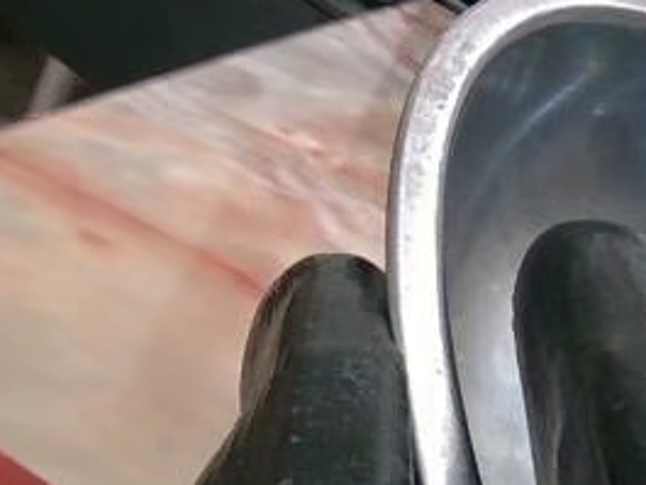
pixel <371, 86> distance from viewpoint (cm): 69.7
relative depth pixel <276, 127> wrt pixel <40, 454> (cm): 27.4
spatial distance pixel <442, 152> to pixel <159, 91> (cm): 42.8
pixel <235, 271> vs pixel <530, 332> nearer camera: pixel <530, 332>
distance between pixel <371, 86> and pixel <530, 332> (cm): 61.8
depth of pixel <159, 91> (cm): 51.7
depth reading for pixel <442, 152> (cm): 10.5
